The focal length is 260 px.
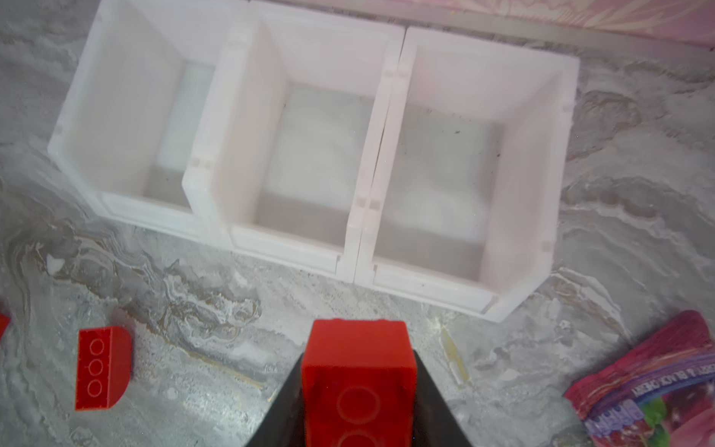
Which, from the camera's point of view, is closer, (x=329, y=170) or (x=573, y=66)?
(x=573, y=66)

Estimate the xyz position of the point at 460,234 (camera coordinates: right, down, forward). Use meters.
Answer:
(0.096, 0.009, 0.239)

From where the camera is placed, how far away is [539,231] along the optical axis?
0.537ft

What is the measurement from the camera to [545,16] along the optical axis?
0.27 meters

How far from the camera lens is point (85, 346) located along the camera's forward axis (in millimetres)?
232

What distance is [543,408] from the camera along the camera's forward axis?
223mm

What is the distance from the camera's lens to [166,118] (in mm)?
271

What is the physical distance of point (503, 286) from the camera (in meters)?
0.19

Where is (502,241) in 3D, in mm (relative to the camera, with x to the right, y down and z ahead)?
(118, 14, 209)

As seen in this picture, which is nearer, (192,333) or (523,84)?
(523,84)

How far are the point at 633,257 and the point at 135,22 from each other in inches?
18.93

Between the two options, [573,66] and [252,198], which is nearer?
[573,66]

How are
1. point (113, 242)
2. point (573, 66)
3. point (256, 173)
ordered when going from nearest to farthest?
point (573, 66) → point (256, 173) → point (113, 242)

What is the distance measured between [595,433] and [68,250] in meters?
0.50

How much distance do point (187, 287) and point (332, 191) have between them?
0.17m

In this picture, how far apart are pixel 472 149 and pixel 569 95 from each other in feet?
0.27

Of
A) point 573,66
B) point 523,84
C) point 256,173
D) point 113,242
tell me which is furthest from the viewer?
point 113,242

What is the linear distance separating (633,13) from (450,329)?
0.34 m

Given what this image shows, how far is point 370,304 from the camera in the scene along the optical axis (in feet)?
0.79

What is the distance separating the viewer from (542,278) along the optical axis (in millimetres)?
163

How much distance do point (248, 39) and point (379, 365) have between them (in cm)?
22.1

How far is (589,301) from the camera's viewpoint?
229 millimetres

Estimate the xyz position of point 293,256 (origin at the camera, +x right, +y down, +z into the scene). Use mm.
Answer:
(-52, 25, 210)
